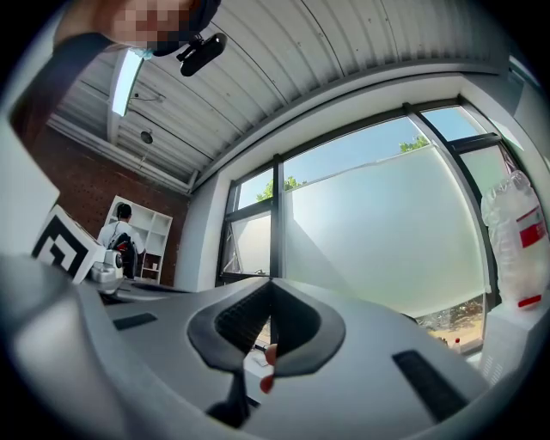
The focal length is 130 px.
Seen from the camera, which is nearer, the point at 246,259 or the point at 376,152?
the point at 376,152

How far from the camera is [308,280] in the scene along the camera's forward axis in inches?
38.52

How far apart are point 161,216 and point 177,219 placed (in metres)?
0.49

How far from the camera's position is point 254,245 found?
1593mm

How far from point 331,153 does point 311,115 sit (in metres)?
0.45

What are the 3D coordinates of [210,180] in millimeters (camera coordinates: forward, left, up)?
(2202, 1172, 663)

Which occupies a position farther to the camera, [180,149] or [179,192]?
[179,192]

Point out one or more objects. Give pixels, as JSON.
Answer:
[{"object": "person", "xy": [119, 228]}, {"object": "frosted window", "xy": [378, 231]}]

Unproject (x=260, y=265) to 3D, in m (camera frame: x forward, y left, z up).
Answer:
(1.456, 0.153, -0.574)

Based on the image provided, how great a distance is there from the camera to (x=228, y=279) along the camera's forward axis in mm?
1446

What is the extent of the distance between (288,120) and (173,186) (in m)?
2.40

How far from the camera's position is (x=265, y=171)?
73.30 inches

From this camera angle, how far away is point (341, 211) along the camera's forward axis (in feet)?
3.30

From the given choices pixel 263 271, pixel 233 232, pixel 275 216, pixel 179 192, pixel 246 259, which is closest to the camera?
pixel 275 216

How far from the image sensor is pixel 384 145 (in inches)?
35.89

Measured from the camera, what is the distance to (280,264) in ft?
3.60

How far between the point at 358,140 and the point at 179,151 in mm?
2634

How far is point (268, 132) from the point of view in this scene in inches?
56.94
